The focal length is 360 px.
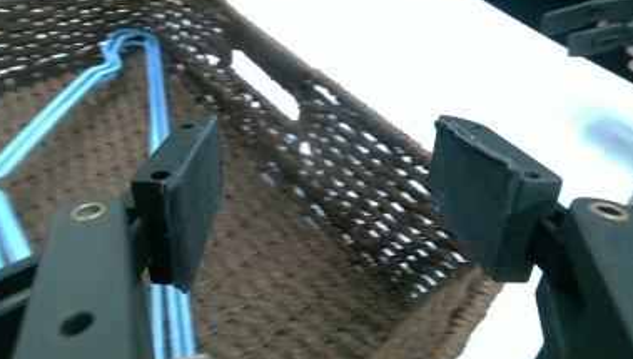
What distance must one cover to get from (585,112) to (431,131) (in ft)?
0.789

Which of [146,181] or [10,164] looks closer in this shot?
[146,181]

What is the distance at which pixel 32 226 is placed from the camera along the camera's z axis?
23.3cm

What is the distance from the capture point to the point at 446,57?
1.592ft

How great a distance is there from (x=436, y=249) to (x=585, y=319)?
0.152 m

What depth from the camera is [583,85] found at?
20.15 inches

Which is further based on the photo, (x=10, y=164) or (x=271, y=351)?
(x=10, y=164)

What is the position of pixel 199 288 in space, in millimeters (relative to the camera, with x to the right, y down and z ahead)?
(-77, 71, 235)

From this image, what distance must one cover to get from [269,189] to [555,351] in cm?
24.1

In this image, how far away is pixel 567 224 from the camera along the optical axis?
74 millimetres

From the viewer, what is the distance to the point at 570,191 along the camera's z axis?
0.375 meters

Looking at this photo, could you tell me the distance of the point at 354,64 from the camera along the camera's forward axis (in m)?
0.433

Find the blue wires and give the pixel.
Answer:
(156, 109)

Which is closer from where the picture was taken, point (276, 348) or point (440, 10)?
point (276, 348)

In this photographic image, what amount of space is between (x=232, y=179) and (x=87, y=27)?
8.08 inches

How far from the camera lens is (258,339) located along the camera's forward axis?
8.82 inches

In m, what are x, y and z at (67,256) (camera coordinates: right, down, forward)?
(-0.043, 0.013, 0.060)

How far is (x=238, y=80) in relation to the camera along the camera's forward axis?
282 mm
